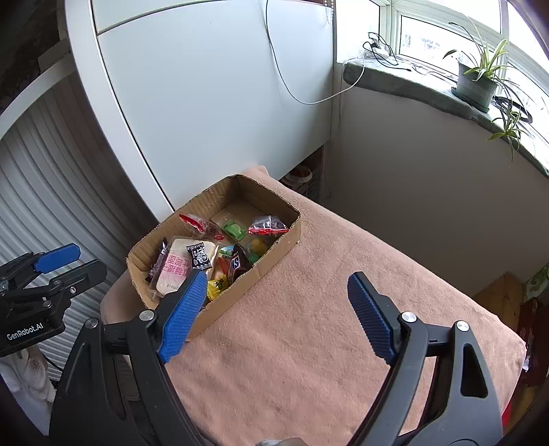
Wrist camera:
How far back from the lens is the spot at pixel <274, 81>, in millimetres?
419 millimetres
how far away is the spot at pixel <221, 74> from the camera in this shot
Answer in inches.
12 inches
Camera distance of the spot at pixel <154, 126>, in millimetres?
280 millimetres
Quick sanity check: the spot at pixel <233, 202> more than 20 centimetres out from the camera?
yes
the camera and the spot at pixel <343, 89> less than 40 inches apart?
yes
